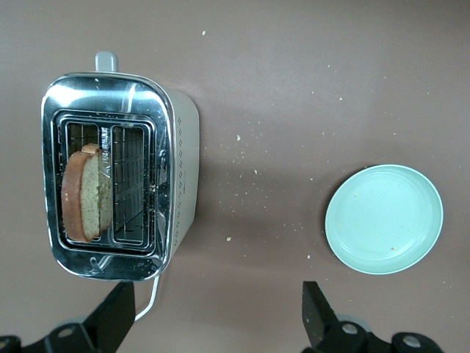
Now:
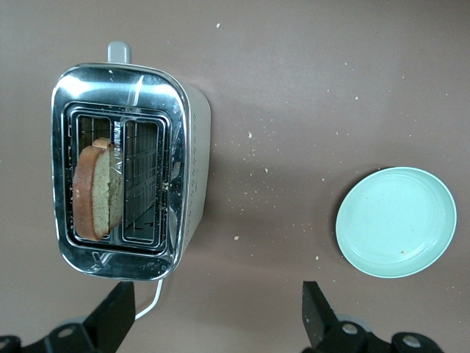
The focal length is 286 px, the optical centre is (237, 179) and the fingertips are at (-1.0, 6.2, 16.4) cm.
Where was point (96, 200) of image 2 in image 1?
[85, 203]
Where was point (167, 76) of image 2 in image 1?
[151, 83]
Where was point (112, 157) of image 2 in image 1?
[101, 162]
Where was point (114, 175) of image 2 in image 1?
[103, 179]
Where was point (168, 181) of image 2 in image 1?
[155, 183]
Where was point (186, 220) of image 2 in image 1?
[174, 221]
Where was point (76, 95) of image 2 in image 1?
[65, 103]
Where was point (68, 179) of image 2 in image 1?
[59, 184]
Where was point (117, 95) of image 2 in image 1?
[104, 102]
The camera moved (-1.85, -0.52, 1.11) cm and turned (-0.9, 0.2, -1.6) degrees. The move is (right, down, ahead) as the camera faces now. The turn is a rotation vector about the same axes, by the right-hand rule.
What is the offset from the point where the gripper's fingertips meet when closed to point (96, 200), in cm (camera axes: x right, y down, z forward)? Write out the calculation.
Same point in image 1: (85, 203)
Lens distortion: small
With the camera's turn undone = (85, 203) rotated by (0.9, -0.2, 1.6) degrees = (83, 194)
Shift in x = 83 - 96 = -13 px
Pixels from centre = 83 - 237 = -154 px
Depth = (focal length * move right - pixels from centre * move ahead) / shift = (286 * (-1.85) - (-154) * 1.11) / (-13) = (-529.1 - (-170.94)) / (-13) = -358.16 / (-13) = 27.6 cm
Right of the camera = (x - centre x) * depth / focal length = (96 - 237) * 27.6 / 286 = -13.6 cm
Down from the camera = (y - centre y) * depth / focal length = (200 - 179) * 27.6 / 286 = 2.0 cm
Offset = (right, down, depth) - fingertips = (-13.6, 2.0, 27.6) - (-1.0, 6.2, 16.4) = (-12.6, -4.2, 11.2) cm
Between the fingers? no
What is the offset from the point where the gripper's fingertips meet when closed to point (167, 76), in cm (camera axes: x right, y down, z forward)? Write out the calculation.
Same point in image 1: (151, 83)
Lens distortion: small
With the camera's turn undone = (151, 83) rotated by (0.9, -0.2, 1.6) degrees = (152, 75)
Shift in x = 152 - 167 = -15 px
Pixels from centre = 152 - 237 = -85 px
Depth = (focal length * move right - pixels from centre * move ahead) / shift = (286 * (-1.85) - (-85) * 1.11) / (-15) = (-529.1 - (-94.35)) / (-15) = -434.75 / (-15) = 29.0 cm
Right of the camera = (x - centre x) * depth / focal length = (167 - 237) * 29.0 / 286 = -7.1 cm
Down from the camera = (y - centre y) * depth / focal length = (76 - 179) * 29.0 / 286 = -10.4 cm
Offset = (right, down, depth) - fingertips = (-7.1, -10.4, 29.0) - (-1.0, 6.2, 16.4) = (-6.1, -16.6, 12.6) cm
Between the fingers? no
